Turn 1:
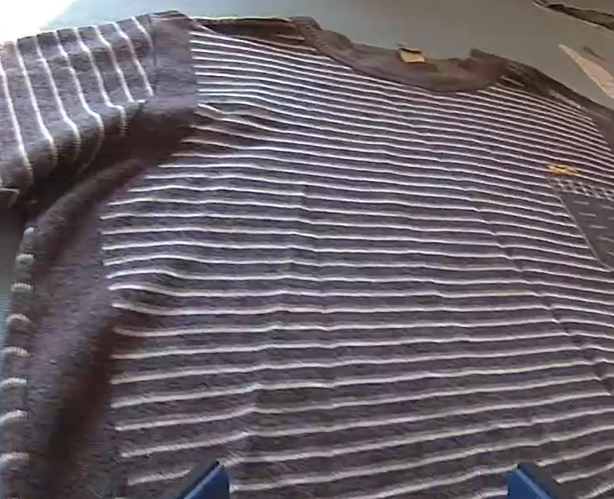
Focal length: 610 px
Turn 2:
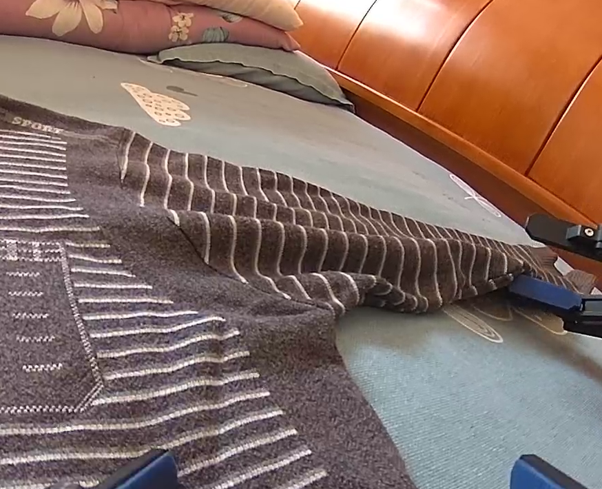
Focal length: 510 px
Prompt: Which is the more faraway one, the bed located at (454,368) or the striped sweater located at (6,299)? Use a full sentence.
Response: Between the bed located at (454,368) and the striped sweater located at (6,299), the one lying at greater depth is the bed.

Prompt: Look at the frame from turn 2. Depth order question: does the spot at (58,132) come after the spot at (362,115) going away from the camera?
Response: no

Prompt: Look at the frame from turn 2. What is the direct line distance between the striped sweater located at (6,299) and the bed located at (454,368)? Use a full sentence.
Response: The actual distance between the striped sweater located at (6,299) and the bed located at (454,368) is close to 0.224 meters.

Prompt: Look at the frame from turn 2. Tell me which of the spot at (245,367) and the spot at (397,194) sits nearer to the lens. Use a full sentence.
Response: Of the spot at (245,367) and the spot at (397,194), the lower depth value goes to the spot at (245,367).

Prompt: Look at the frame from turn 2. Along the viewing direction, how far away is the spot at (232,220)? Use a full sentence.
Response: Seen from the camera, the spot at (232,220) lies at a depth of 0.269 meters.

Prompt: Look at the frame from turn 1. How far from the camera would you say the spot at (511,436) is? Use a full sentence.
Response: From where the picture was taken, the spot at (511,436) is about 0.241 meters away.

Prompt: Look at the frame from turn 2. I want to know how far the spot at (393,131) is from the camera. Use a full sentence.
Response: Along the camera's viewing axis, the spot at (393,131) is 0.955 meters out.

